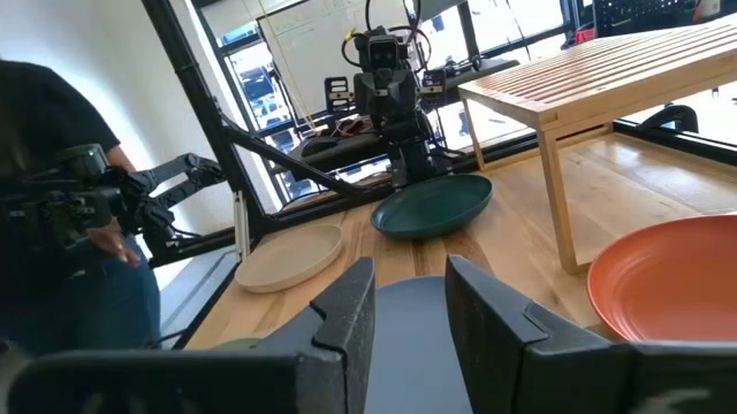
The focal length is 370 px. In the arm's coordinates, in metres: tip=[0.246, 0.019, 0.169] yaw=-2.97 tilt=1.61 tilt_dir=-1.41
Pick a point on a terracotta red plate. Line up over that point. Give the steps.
Terracotta red plate: at (663, 274)
Where the gripper would land: below the image
Offset right in the image ≈ 0.192 m
Offset up in the image ≈ 0.184 m
Image right, in the arm's axes = (cos(yaw), sin(yaw)) = (cos(-2.97), sin(-2.97)) = (-0.985, -0.171)
Image up, in the arm's axes = (-sin(yaw), cos(yaw)) = (0.171, -0.985)
Move = offset right × image right + offset up × image up = 0.192 × (-0.985, -0.171) + 0.184 × (0.171, -0.985) = (-0.158, -0.214) m
New position = tip + move = (0.246, 0.019) + (-0.158, -0.214) = (0.088, -0.195) m
Distance to move = √((-0.158)² + (-0.214)²) = 0.266 m
Lined up before the move (within 0.02 m)? 0.266 ≥ 0.02, so no
